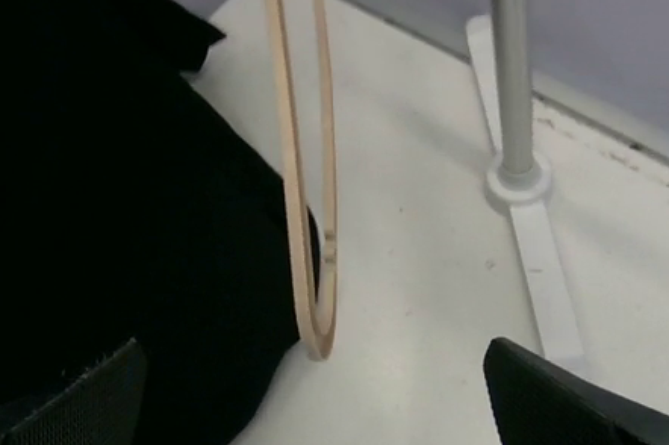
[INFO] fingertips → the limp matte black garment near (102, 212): 34.5 cm
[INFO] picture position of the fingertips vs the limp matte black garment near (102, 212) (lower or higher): lower
